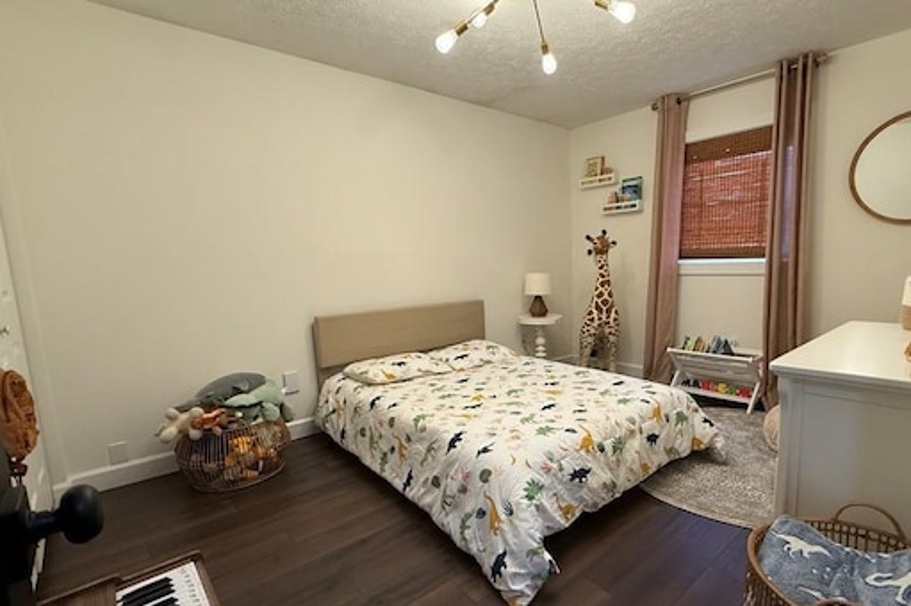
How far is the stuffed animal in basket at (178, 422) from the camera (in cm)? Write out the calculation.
Edge pixels: (157, 433), (201, 433)
Physical size ≈ 21.9 cm
Size in the image = 201 - 157 = 44 px
Focal length ≈ 470 px
Distance = focal length · physical size / size in the image = 470 · 21.9 / 44 = 233.9 cm
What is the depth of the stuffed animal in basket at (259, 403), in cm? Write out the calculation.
Edge pixels: (220, 404), (293, 416)
Physical size ≈ 39.6 cm
Size in the image = √((293 - 220)² + (416 - 404)²) = 74 px
Distance = focal length · physical size / size in the image = 470 · 39.6 / 74 = 251.5 cm
